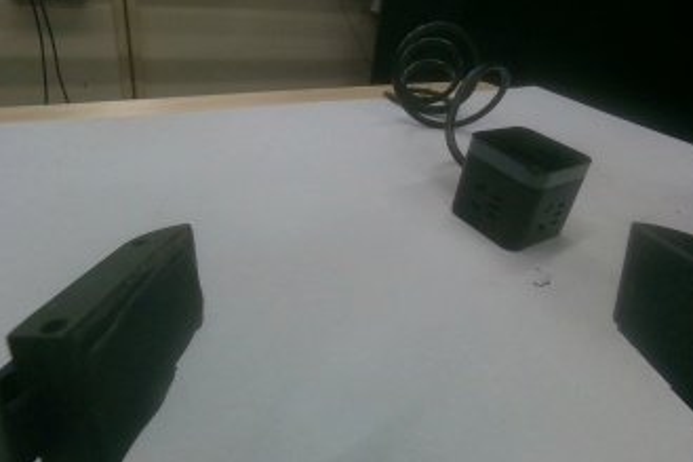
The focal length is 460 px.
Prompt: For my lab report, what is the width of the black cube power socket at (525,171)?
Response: 7.1 cm

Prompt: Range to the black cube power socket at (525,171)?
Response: 26.2 cm

